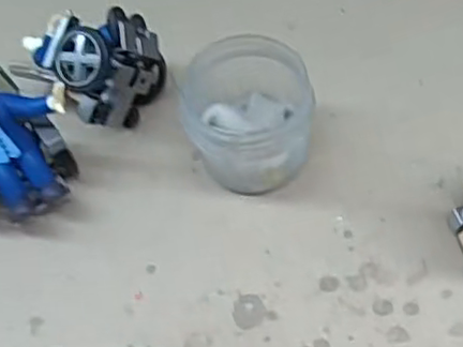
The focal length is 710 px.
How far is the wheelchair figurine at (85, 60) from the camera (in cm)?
32.0
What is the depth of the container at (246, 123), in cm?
30.1
